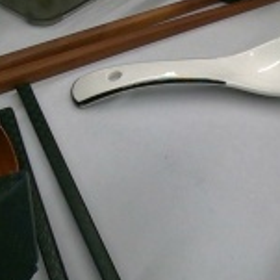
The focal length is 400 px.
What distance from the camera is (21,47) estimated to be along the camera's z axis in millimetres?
210

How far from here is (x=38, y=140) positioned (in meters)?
0.172

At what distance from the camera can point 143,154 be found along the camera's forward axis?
168 millimetres

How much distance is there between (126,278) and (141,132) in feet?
0.215

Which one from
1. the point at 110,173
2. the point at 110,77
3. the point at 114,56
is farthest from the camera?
the point at 114,56

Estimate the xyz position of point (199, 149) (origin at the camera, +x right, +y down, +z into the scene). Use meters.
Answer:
(0.026, 0.004, 0.171)

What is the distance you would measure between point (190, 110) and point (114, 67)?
39 millimetres

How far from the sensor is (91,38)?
211 millimetres

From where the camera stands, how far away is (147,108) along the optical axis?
0.186 metres

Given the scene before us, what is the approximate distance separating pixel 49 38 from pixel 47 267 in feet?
0.412

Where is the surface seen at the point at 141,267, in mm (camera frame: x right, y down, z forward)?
(1, 44, 136)

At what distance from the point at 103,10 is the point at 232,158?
12.1 cm

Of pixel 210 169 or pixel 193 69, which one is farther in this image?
pixel 193 69

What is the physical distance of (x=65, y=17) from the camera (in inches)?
8.97

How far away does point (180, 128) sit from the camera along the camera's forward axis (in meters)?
0.178

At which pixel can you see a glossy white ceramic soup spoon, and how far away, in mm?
(238, 73), 188 mm

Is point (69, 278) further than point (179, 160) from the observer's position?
No

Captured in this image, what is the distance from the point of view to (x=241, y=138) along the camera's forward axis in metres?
0.176
